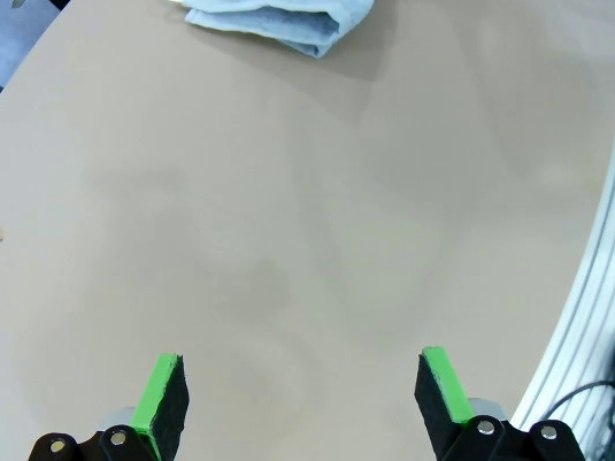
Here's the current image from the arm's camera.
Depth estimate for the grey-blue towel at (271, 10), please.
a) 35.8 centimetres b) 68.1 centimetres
a) 35.8 centimetres
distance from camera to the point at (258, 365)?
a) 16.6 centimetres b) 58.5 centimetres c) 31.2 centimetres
c) 31.2 centimetres
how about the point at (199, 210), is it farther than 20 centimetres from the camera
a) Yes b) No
a) Yes
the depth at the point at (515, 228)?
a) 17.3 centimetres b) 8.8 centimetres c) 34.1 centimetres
c) 34.1 centimetres
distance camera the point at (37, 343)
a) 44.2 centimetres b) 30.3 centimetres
b) 30.3 centimetres
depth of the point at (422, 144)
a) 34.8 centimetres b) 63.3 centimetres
a) 34.8 centimetres
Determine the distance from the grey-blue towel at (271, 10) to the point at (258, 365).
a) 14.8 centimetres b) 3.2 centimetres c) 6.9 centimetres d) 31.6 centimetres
d) 31.6 centimetres
